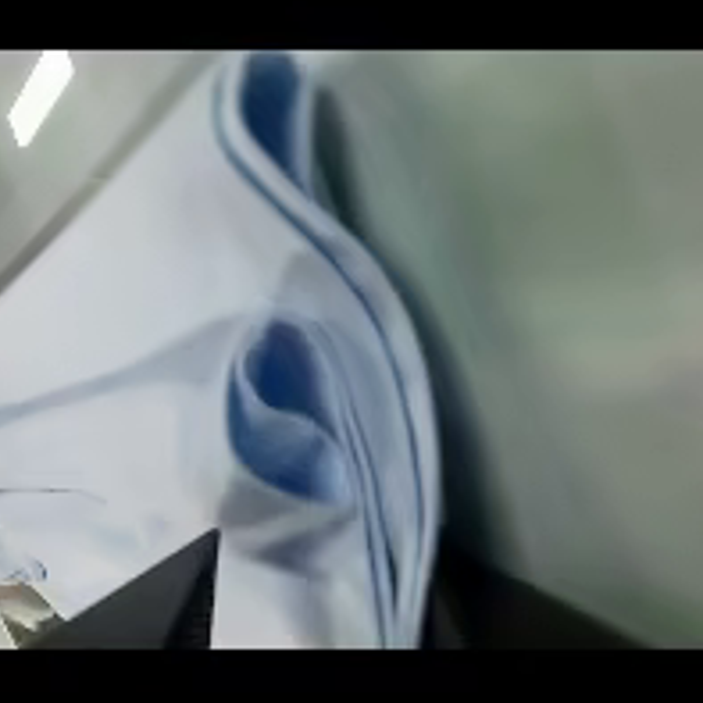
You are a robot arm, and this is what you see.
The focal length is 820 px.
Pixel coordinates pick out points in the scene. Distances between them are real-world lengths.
The distance of point (315,176) from point (547,512) is about 0.072 m.
The depth of point (597,87) is 0.102 m.
Comparing how far point (315,176) and point (633,462) are from the camera, the nearer is point (633,462).
In camera coordinates, point (547,512) has a depth of 0.139 m.
A straight line from point (48,158) to point (633,462) would be 0.179 m long.
Seen from the camera, point (415,201) lies at a depth of 0.132 m.
